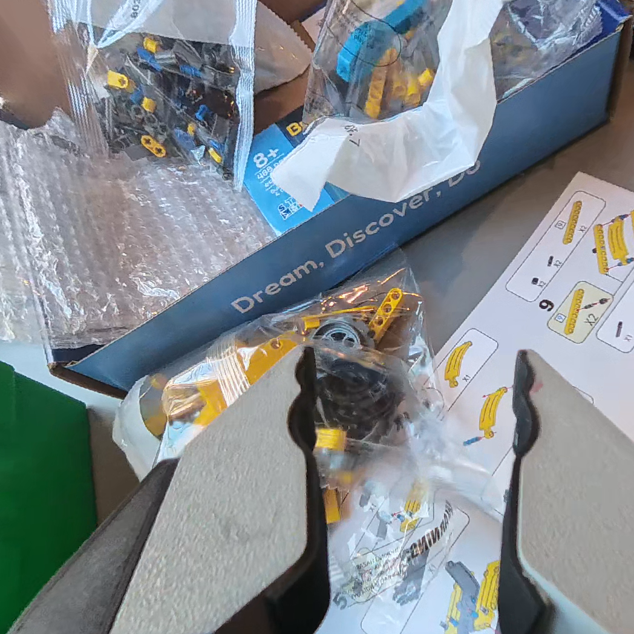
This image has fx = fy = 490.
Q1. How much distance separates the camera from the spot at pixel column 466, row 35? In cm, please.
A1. About 17.1 cm.

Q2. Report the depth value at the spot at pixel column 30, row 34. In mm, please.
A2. About 391 mm.

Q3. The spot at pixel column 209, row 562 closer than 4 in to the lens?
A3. Yep.

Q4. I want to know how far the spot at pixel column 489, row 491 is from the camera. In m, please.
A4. About 0.203 m.

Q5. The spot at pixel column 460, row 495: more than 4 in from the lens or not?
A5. Yep.

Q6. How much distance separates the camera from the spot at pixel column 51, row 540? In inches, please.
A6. About 10.2 in.

